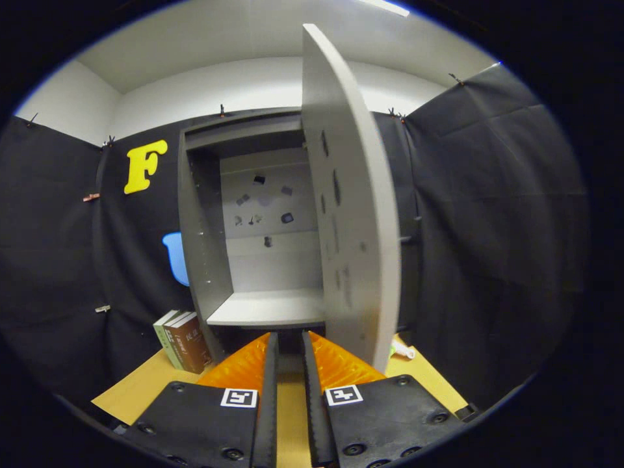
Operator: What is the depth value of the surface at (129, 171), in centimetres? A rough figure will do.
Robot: About 71 centimetres.
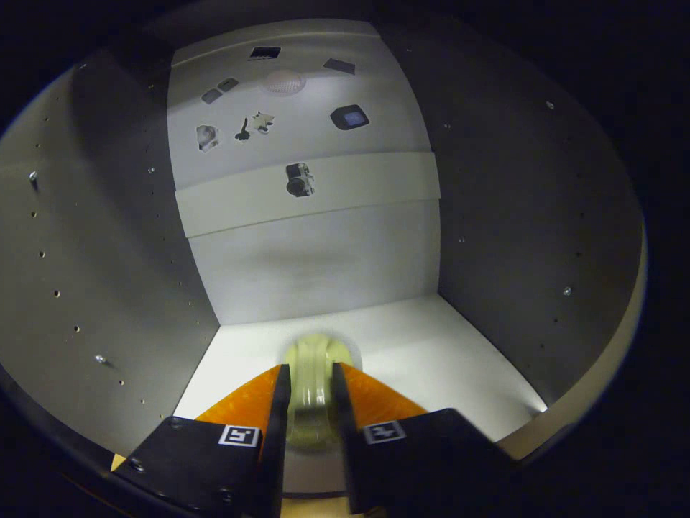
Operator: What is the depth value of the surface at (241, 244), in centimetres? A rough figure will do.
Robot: About 27 centimetres.
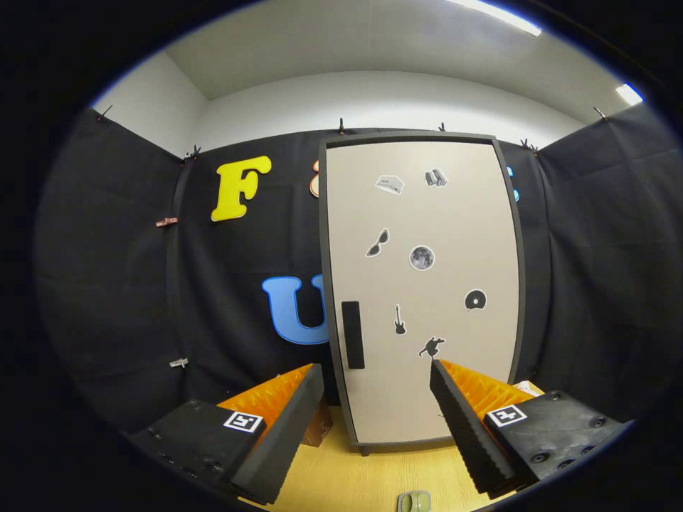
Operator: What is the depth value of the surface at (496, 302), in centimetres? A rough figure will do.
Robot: About 34 centimetres.
